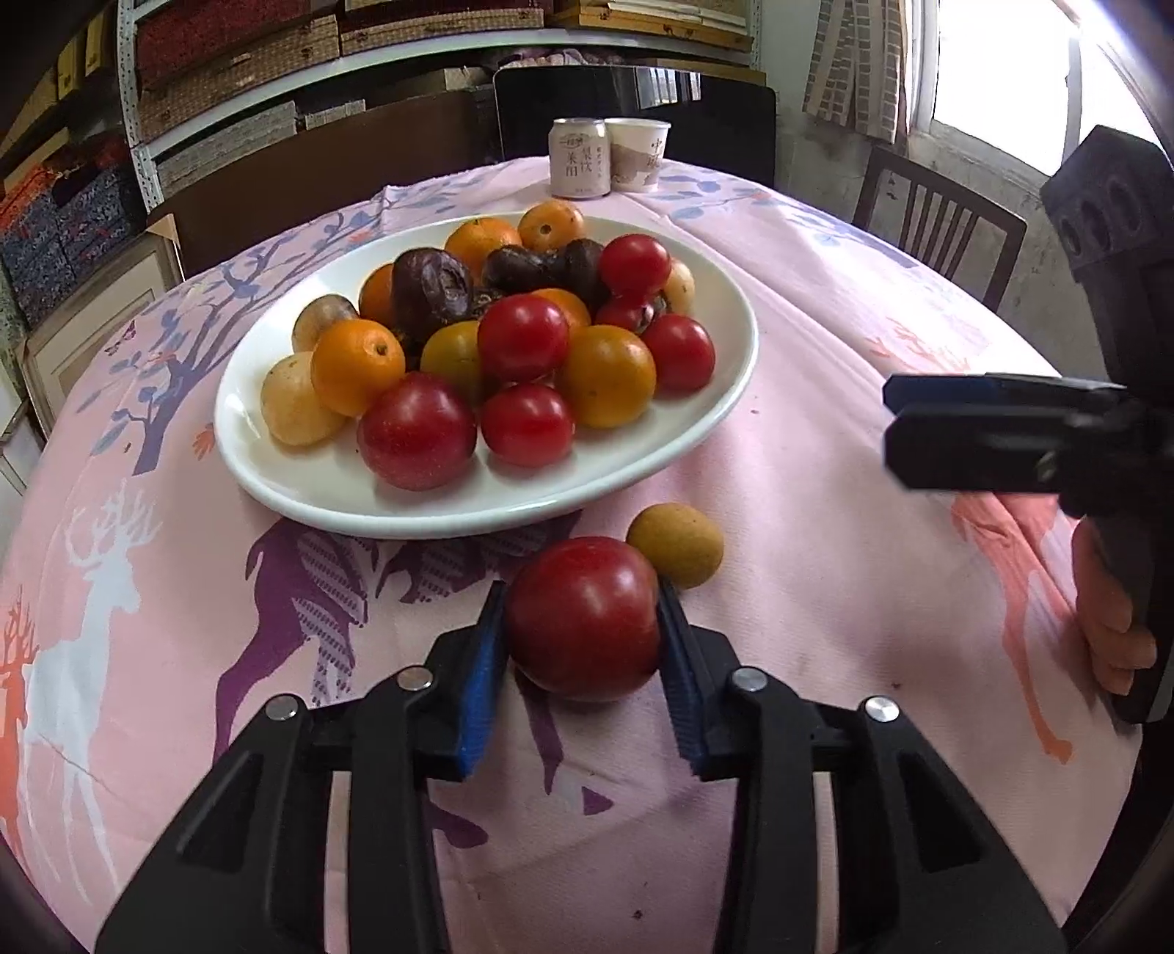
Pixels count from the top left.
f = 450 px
Jaw opening for the red tomato at (580, 607) (centimeters)? A rough figure will do. Number only.
3
Is the red tomato at (580, 607) or the can at (580, 147) the nearer one?
red tomato
Which would the camera see as farther away: the white plate at (323, 488) or the paper cup at (637, 140)?
paper cup
